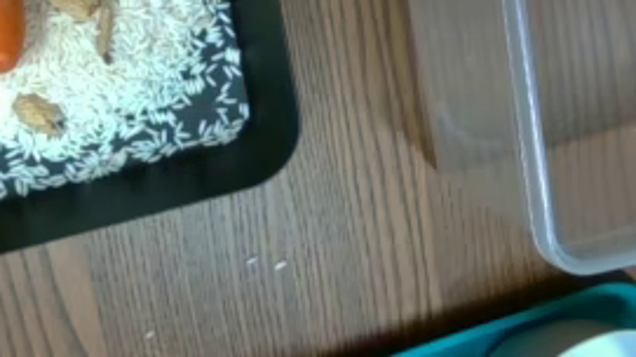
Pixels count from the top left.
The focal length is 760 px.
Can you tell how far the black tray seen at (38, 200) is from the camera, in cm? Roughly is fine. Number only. 30
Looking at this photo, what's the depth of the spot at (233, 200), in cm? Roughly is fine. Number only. 34
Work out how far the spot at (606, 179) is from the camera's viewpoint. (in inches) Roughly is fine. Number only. 15
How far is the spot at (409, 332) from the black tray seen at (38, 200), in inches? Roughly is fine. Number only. 7
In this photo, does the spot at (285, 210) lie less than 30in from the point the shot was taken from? Yes.
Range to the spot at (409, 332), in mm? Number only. 383
